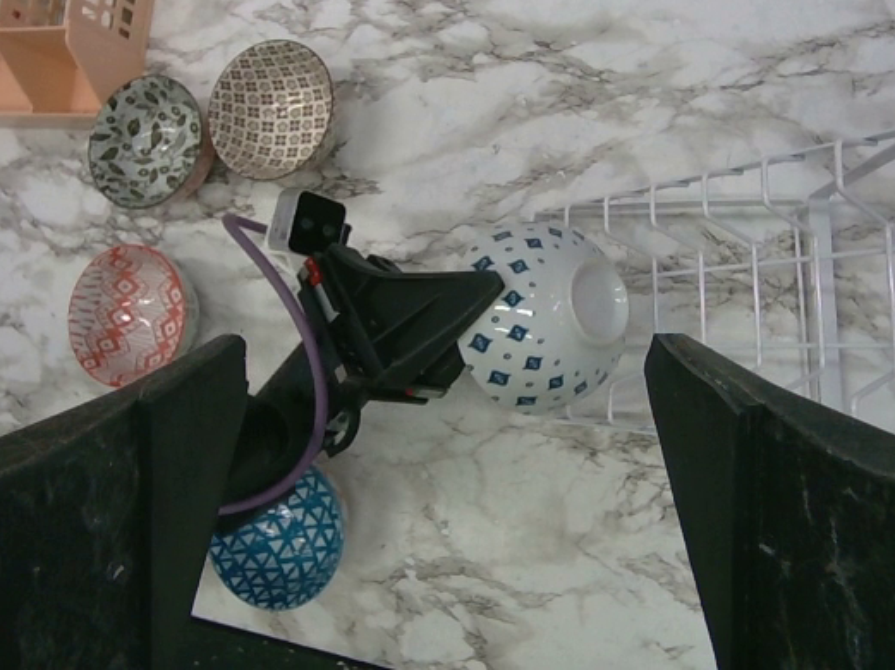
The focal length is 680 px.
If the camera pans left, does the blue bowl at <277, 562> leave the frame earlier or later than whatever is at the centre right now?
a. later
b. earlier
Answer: a
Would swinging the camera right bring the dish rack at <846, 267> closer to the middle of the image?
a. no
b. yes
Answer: b
